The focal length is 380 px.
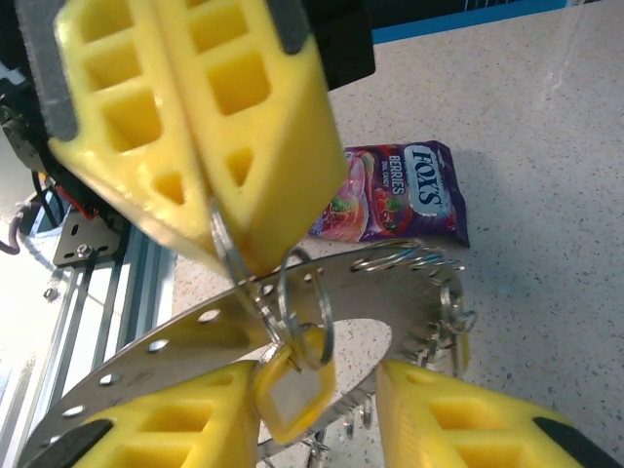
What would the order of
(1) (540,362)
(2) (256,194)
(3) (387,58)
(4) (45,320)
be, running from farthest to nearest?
(3) (387,58) > (4) (45,320) > (1) (540,362) > (2) (256,194)

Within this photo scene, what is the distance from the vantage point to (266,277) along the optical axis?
0.069 meters

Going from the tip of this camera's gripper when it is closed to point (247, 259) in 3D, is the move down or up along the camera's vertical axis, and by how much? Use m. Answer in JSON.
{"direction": "up", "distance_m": 0.031}

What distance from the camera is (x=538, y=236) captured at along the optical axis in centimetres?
34.2

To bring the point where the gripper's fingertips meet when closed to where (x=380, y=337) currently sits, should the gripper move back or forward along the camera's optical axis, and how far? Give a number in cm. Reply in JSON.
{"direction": "forward", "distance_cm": 20.7}

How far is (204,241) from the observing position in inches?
2.42

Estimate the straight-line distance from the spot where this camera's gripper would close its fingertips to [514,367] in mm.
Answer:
239

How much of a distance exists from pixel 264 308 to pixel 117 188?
0.110ft

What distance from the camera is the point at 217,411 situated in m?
0.069

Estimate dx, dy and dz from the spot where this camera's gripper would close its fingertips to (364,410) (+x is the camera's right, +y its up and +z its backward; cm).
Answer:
(3.3, -8.3, -16.5)

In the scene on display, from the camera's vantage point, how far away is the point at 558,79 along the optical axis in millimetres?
487

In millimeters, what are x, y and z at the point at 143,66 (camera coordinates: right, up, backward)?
(-30, 31, -68)

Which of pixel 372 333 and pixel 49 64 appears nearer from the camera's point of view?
pixel 49 64

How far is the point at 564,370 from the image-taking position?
0.269m

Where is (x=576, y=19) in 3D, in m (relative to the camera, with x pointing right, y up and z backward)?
(0.401, 0.332, -0.576)

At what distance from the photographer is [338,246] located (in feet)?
1.179

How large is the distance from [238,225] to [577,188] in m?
0.415

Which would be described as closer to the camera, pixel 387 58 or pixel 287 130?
pixel 287 130

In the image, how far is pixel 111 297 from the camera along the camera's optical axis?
0.355 metres

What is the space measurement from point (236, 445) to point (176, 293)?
0.309 m

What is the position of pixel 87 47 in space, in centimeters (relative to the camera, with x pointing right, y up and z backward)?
(-4.2, 3.5, -7.0)

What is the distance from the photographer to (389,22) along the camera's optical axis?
2.143ft

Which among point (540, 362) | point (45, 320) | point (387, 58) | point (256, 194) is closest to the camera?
point (256, 194)

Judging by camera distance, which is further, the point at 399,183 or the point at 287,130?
the point at 399,183

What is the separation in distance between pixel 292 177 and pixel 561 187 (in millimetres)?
397

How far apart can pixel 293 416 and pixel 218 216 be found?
0.056 meters

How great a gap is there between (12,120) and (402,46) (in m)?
0.515
